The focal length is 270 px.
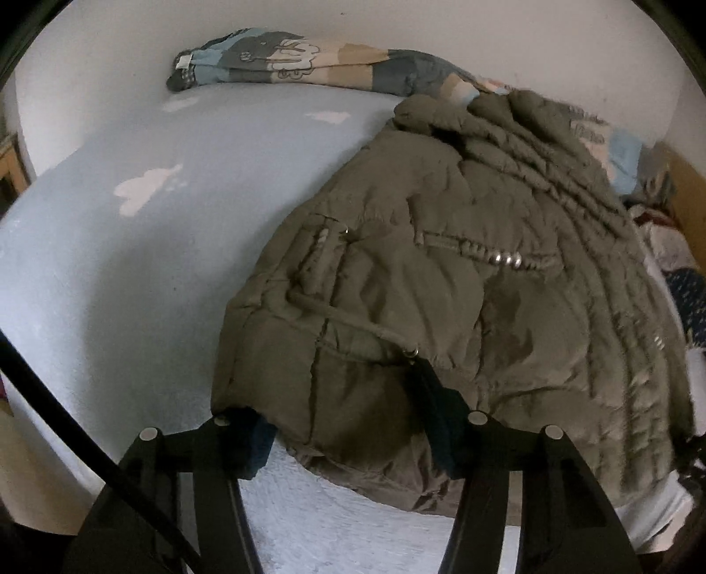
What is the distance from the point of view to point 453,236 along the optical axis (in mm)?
176

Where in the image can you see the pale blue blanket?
[110,274]

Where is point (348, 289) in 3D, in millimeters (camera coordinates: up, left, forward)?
(3, 1, 132)

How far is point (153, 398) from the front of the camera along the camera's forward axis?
0.111 metres

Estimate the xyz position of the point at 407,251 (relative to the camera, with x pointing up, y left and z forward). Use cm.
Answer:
(2.5, -3.3, 15.3)

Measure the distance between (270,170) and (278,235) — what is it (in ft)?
0.452

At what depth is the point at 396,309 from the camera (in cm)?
12.9

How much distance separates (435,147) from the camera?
25.4cm

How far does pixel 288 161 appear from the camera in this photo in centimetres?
26.0

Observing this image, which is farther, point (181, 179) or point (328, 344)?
point (181, 179)

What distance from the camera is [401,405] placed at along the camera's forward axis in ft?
0.339

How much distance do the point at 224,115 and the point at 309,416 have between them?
0.477 m

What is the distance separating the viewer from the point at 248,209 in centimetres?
20.6

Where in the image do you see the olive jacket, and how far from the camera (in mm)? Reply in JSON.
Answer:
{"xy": [441, 287], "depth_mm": 146}

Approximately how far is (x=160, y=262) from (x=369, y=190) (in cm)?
16.3

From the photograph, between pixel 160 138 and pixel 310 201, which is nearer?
pixel 310 201

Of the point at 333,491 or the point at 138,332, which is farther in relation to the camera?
the point at 138,332

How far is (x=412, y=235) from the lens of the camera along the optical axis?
6.79 inches

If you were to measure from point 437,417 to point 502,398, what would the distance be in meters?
0.069

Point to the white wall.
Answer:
[529,44]
